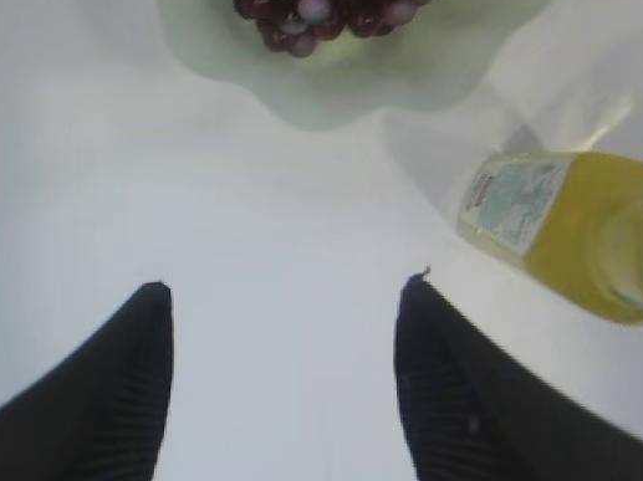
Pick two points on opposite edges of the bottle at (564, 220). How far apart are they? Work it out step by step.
True size ~ 5.6 cm
Edge pixels: (564, 154), (564, 295)
Apparent size = 295 - 154 = 141 px
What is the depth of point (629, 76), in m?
0.352
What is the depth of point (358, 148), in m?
0.365
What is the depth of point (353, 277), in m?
0.365
